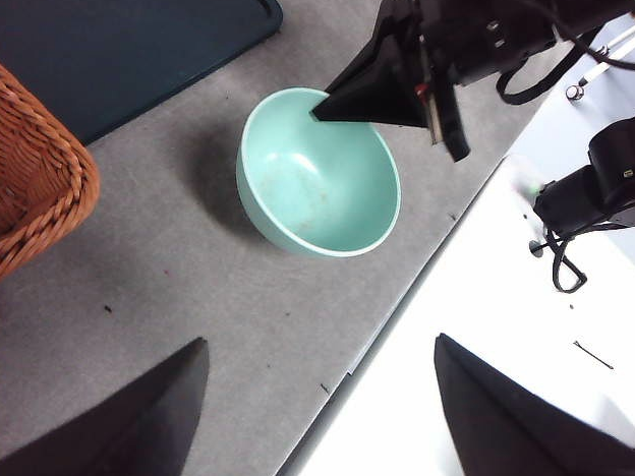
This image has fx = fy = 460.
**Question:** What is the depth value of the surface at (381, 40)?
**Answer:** It's 31.7 cm away.

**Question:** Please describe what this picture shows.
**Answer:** A black robotic gripper reaches over a pale green bowl on a grey surface, with a brown woven basket and a dark, flat tray-like object nearby.

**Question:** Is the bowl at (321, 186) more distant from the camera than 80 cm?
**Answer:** no

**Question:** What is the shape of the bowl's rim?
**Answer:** The rim of the bowl is round.

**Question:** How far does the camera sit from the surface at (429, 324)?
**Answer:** I'd estimate 40.0 cm.

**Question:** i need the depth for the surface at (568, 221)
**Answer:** Around 47.7 cm.

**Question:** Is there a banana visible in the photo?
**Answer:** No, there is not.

